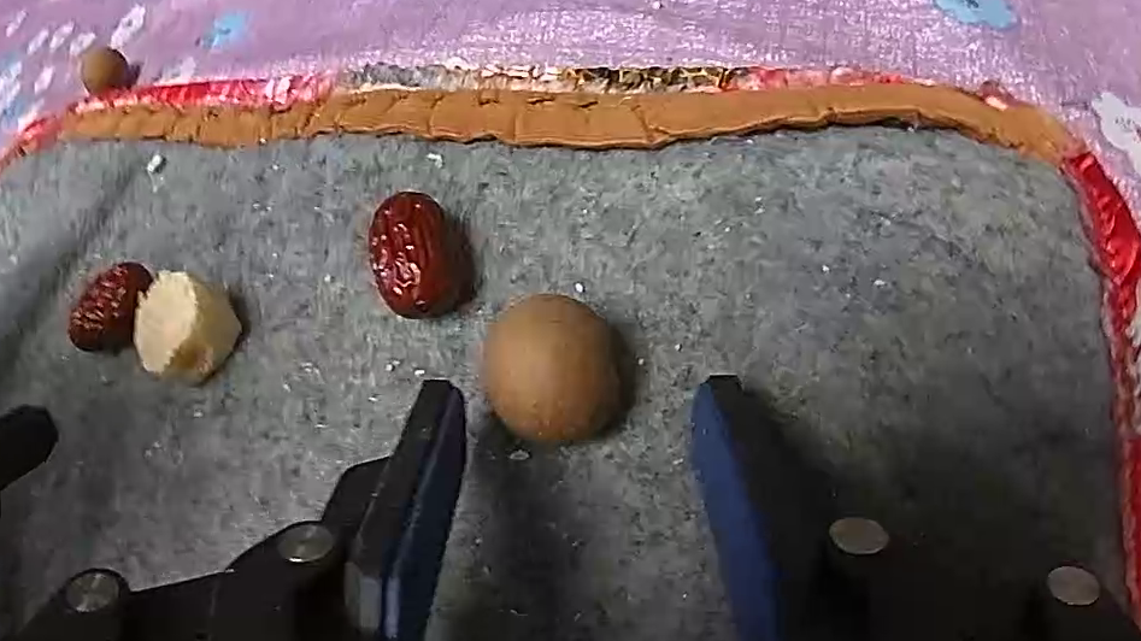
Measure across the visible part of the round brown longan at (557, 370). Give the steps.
Physical size ≈ 2.6 cm
Edge pixels: (557, 293), (557, 446)
Size in the image = 446 - 293 = 153 px
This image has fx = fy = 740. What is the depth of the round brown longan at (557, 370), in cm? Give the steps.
Distance = focal length · physical size / size in the image = 740 · 2.6 / 153 = 12.6 cm
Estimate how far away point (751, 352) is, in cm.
12.7
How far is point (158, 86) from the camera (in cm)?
23.3
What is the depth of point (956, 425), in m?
0.107
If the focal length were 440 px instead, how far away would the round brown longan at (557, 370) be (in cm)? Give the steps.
Distance = focal length · physical size / size in the image = 440 · 2.6 / 153 = 7.5 cm
